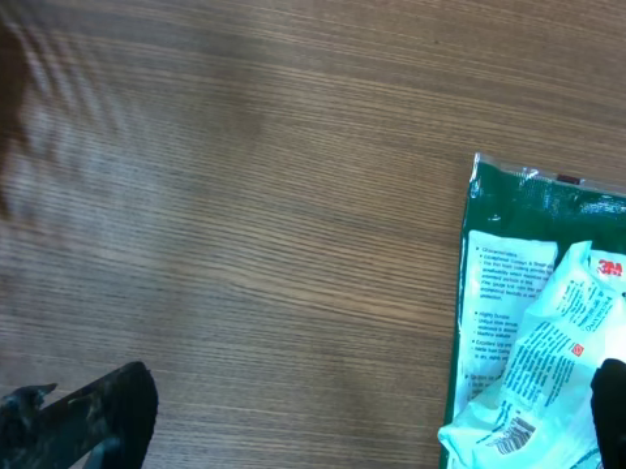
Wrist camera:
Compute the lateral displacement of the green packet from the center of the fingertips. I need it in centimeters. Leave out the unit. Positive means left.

-9.6

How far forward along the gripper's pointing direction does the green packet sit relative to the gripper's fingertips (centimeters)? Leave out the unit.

16.0

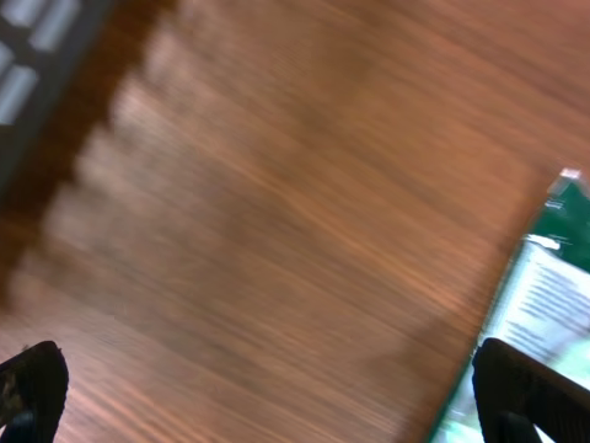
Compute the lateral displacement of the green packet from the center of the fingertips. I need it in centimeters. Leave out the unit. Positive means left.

-16.4

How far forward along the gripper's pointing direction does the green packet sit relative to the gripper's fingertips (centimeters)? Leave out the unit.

9.9

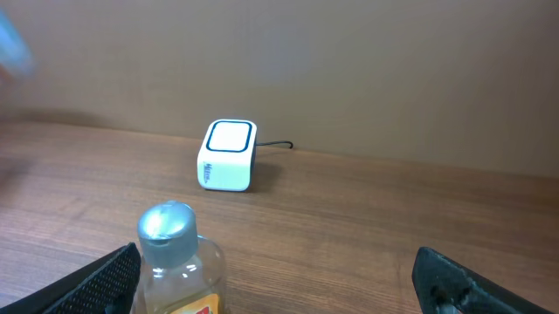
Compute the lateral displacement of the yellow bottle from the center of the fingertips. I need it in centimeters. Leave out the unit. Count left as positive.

+5.6

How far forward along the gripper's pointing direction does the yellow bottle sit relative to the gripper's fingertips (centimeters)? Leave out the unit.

4.5

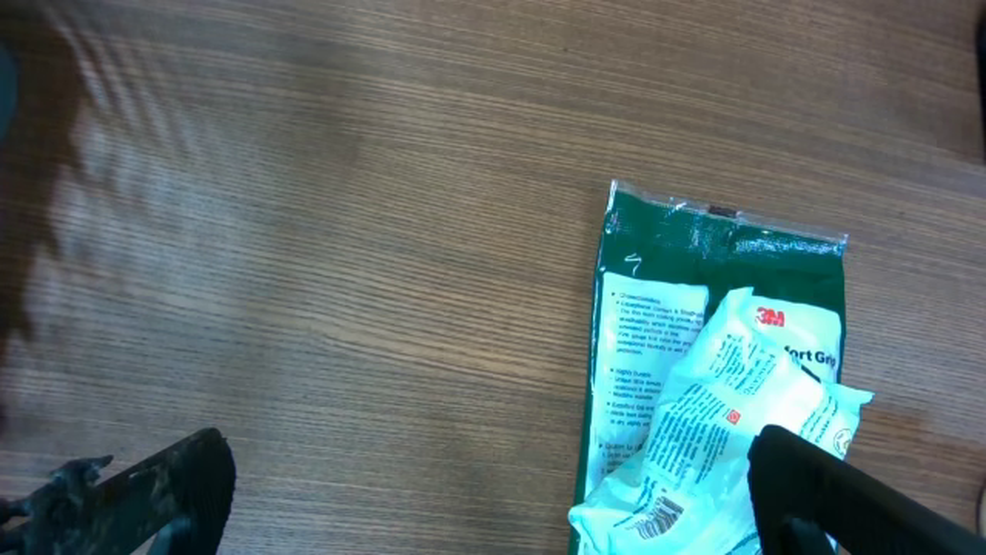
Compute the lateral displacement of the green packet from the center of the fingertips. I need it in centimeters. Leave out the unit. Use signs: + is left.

-9.6

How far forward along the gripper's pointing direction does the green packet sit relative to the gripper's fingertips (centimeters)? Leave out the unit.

16.0

